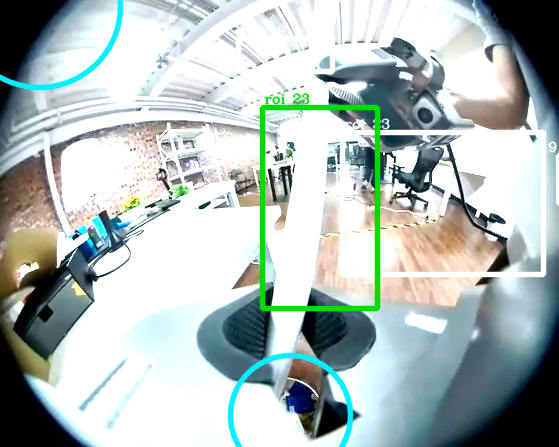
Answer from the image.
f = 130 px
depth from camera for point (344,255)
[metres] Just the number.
1.19
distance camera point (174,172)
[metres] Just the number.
2.44
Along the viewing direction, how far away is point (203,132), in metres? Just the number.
2.46
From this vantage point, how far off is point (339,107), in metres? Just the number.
0.12
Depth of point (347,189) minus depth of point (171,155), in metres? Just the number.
0.85
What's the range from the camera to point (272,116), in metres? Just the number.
4.88
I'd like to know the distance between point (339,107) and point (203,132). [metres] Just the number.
3.52
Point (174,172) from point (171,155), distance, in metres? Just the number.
0.49
